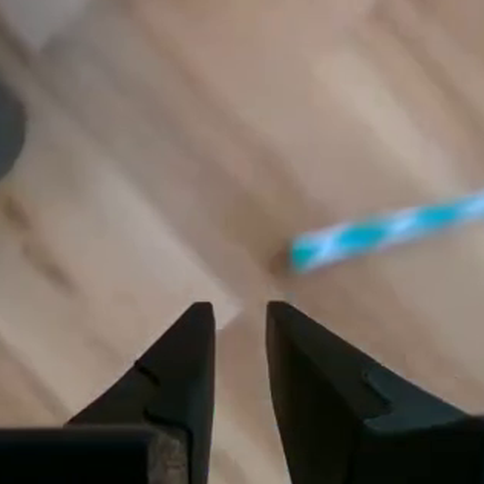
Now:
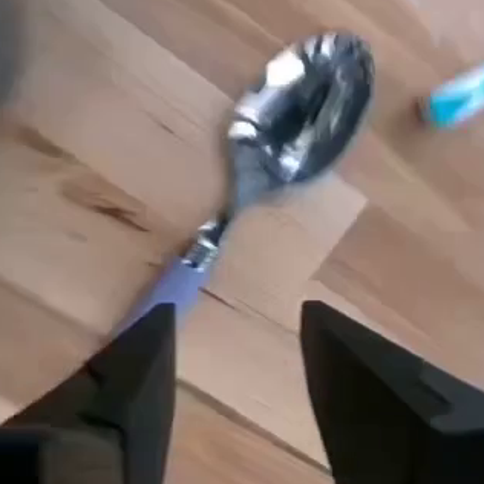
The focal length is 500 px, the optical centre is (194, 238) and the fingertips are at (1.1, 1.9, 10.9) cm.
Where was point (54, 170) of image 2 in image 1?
[20, 234]
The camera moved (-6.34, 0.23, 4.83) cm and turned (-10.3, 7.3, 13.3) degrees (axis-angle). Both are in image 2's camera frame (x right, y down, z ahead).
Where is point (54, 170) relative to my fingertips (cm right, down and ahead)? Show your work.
In image 1: (20, 234)
Lens distortion: small
Without the rotation = (20, 234) rotated by (10.3, -7.3, -13.3) degrees = (-64, 192)
Shift in x = -64 - 54 = -118 px
Pixels from centre = -64 - 194 = -258 px
Depth = (focal length * move right - pixels from centre * move ahead) / shift = (500 * (-6.34) - (-258) * 4.83) / (-118) = (-3170 - (-1246.14)) / (-118) = -1923.86 / (-118) = 16.3 cm
Right of the camera = (x - centre x) * depth / focal length = (54 - 194) * 16.3 / 500 = -4.6 cm
Down from the camera = (y - centre y) * depth / focal length = (170 - 238) * 16.3 / 500 = -2.2 cm
From the fingertips = (right, down, depth) - fingertips = (-4.6, -2.2, 16.3) - (1.1, 1.9, 10.9) = (-5.7, -4.1, 5.4) cm
Between the fingers? no
